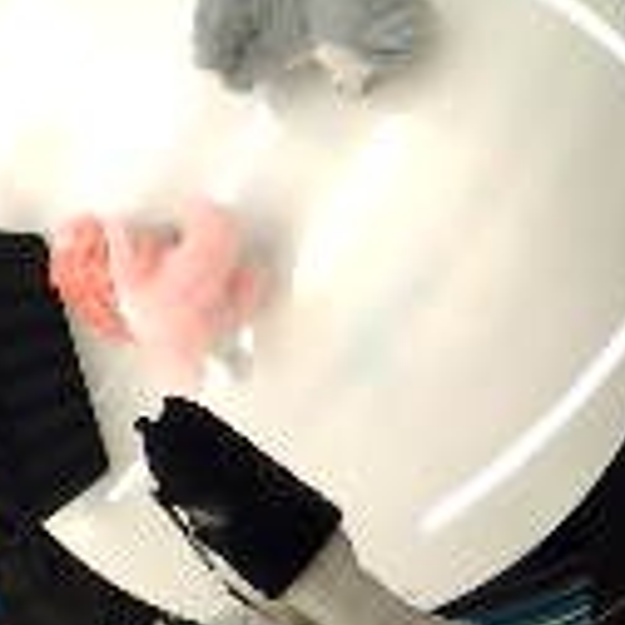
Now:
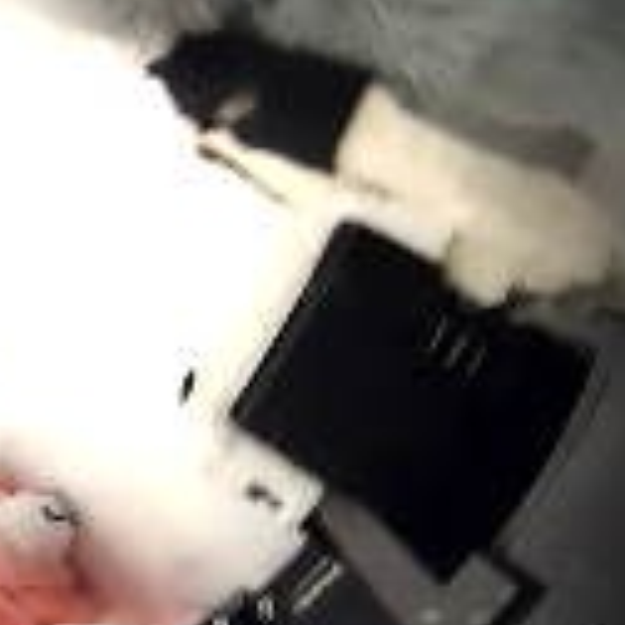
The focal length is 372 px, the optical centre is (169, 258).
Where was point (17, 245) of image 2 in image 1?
[144, 118]
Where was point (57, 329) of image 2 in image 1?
[168, 145]
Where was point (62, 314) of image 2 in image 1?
[170, 137]
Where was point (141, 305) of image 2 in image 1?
[205, 120]
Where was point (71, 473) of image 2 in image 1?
[174, 210]
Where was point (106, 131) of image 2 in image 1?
[187, 65]
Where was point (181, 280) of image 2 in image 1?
[219, 107]
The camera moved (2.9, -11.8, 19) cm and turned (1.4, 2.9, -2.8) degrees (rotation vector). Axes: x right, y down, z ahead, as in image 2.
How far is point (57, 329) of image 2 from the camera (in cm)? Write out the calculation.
In image 1: (168, 145)
Lens distortion: small
With the camera's turn undone = (168, 145) rotated by (-1.4, -2.9, 2.8) degrees = (155, 154)
Parallax in y = 154 - 329 = -175 px
Pixels from centre = 154 - 258 = -104 px
Depth = (focal length × move down - pixels from centre × move ahead) / parallax = (372 × (-11.8) - (-104) × 19) / (-175) = (-4389.6 - (-1976)) / (-175) = -2413.6 / (-175) = 13.8 cm
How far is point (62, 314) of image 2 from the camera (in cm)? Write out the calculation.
In image 1: (170, 137)
Lens distortion: small
With the camera's turn undone = (170, 137) rotated by (-1.4, -2.9, 2.8) degrees = (157, 147)
Parallax in y = 147 - 314 = -167 px
Pixels from centre = 147 - 258 = -111 px
Depth = (focal length × move down - pixels from centre × move ahead) / parallax = (372 × (-11.8) - (-111) × 19) / (-167) = (-4389.6 - (-2109)) / (-167) = -2280.6 / (-167) = 13.7 cm
